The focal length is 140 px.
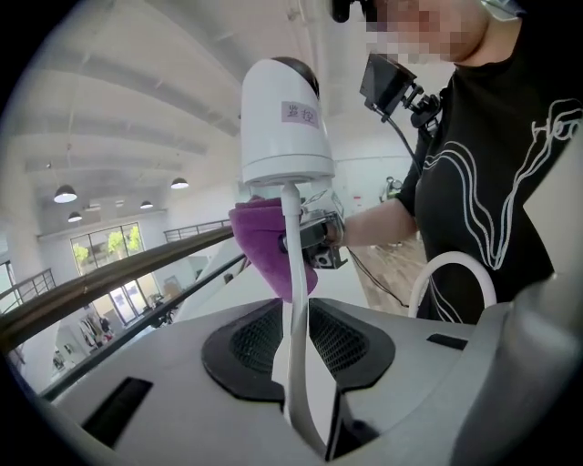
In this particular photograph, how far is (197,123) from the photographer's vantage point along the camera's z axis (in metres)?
2.732

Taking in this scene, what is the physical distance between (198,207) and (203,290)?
4.551 meters

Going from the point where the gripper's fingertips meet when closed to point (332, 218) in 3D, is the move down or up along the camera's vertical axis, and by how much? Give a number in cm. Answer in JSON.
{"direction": "up", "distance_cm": 7.3}

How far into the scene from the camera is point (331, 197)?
23.8 centimetres

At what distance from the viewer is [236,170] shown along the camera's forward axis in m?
4.435

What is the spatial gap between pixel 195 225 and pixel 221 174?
2.704m

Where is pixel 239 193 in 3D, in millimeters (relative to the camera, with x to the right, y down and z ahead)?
(-2176, -1409, 4919)

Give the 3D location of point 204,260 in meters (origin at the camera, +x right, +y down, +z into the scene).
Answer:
(-4.242, 1.406, 5.606)

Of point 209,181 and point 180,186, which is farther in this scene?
point 209,181

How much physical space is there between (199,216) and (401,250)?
708.5 centimetres

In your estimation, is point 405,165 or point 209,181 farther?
point 209,181

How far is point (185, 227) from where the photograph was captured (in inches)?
215.80

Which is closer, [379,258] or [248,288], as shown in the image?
[248,288]

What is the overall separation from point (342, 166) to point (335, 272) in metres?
3.735

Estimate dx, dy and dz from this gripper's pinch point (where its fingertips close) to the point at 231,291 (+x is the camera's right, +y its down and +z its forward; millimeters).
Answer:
(-333, 256, 513)

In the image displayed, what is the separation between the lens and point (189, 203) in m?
5.160

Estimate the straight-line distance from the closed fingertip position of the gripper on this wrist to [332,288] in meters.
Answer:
0.499

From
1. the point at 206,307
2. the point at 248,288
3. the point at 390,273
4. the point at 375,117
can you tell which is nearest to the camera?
the point at 206,307

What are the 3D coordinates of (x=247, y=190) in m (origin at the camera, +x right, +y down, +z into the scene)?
(-2.186, -1.772, 5.814)

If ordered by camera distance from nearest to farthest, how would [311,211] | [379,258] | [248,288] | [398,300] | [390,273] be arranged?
[311,211] → [248,288] → [398,300] → [390,273] → [379,258]

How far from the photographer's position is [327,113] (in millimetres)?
3095

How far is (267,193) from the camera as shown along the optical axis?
20.928ft

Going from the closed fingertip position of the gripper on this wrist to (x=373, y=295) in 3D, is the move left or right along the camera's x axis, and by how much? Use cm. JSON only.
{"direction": "right", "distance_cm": 96.7}

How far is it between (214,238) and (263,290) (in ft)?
1.417

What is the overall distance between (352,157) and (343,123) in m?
1.055

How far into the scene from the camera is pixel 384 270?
198.6 centimetres

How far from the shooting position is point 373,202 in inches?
140.06
